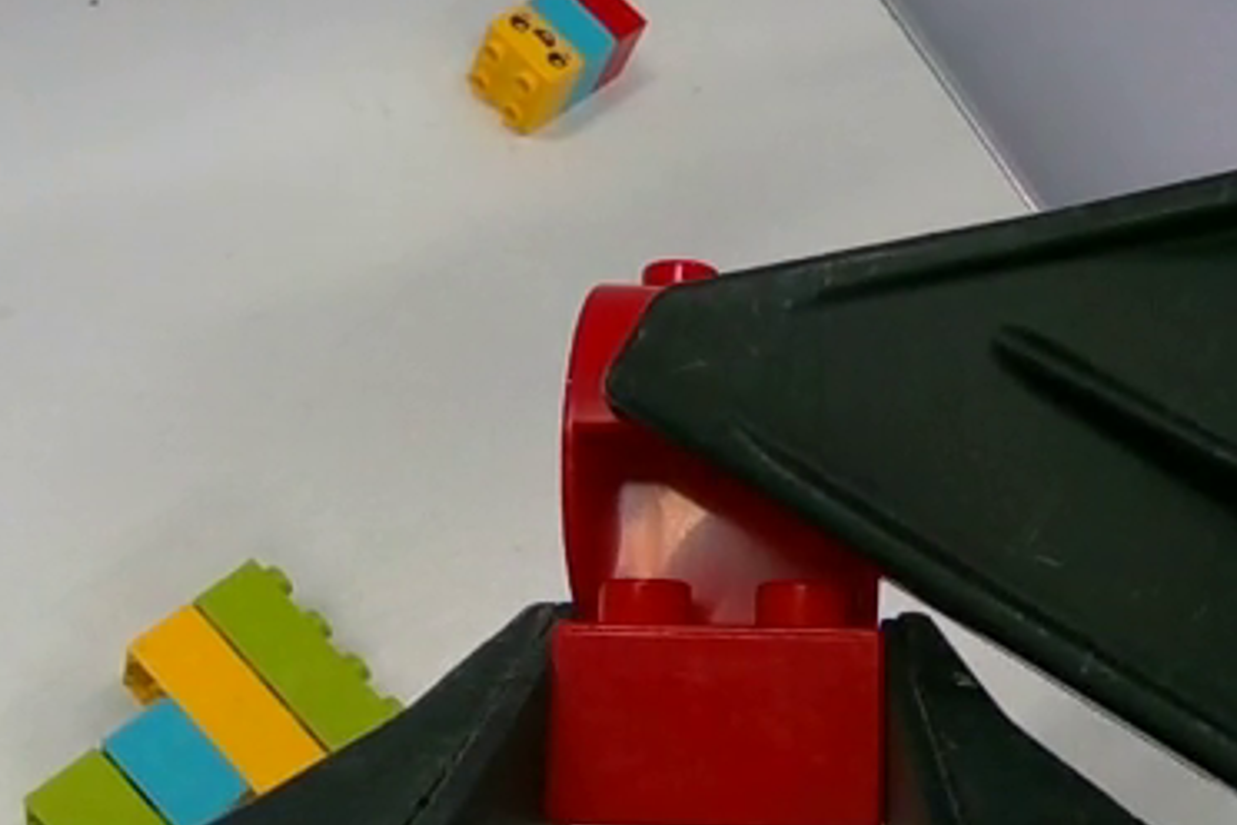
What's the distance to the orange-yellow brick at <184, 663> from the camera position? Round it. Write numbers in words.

Thirteen inches.

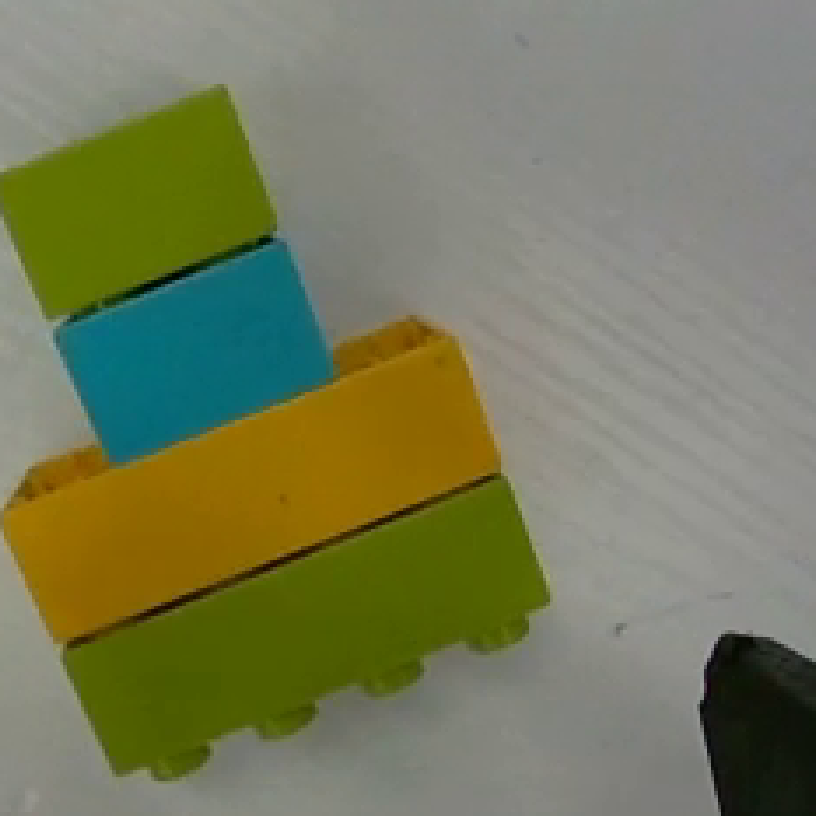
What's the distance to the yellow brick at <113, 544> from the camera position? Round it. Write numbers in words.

Seven inches.

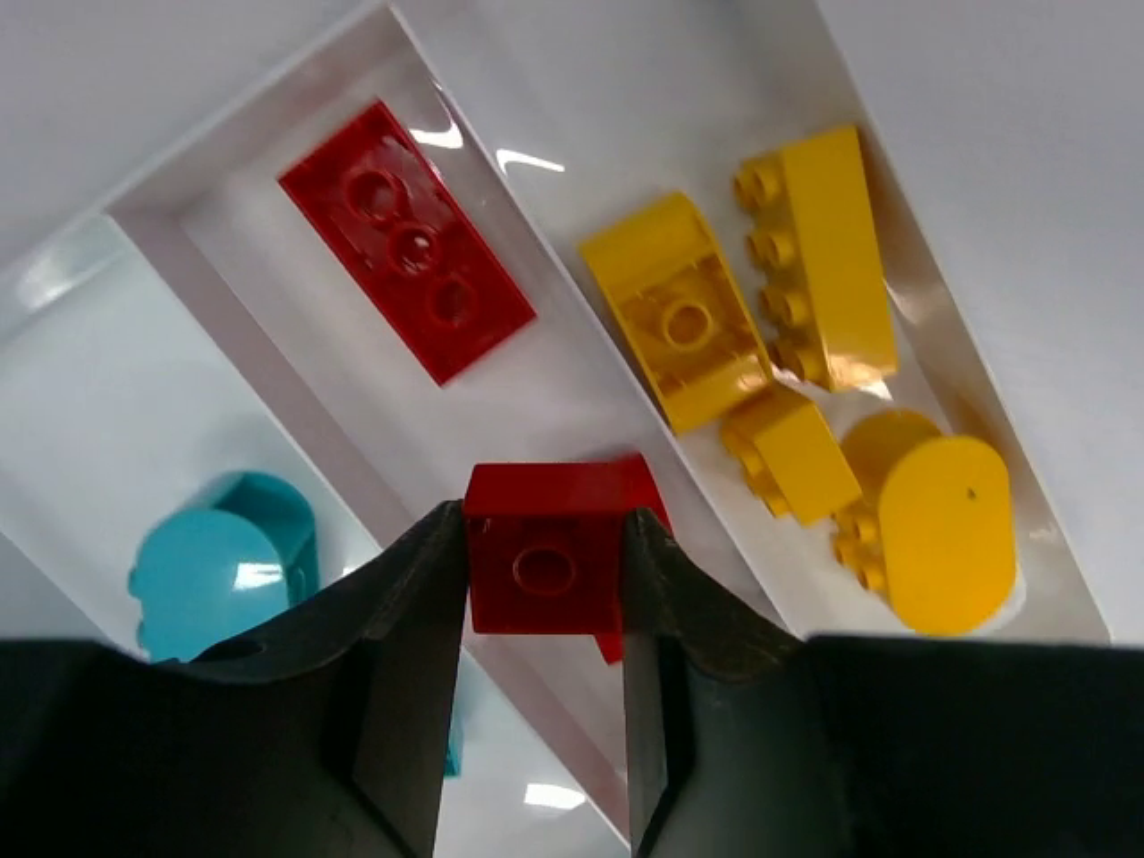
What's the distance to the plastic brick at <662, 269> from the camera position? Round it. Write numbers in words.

Seven inches.

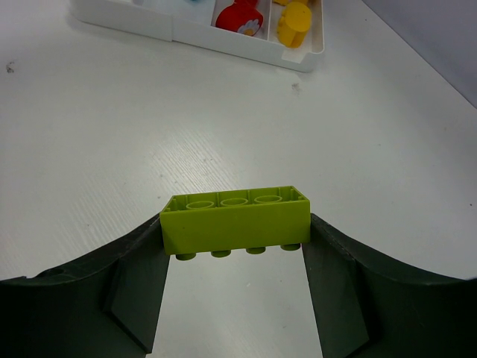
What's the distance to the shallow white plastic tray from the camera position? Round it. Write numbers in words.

Fifteen inches.

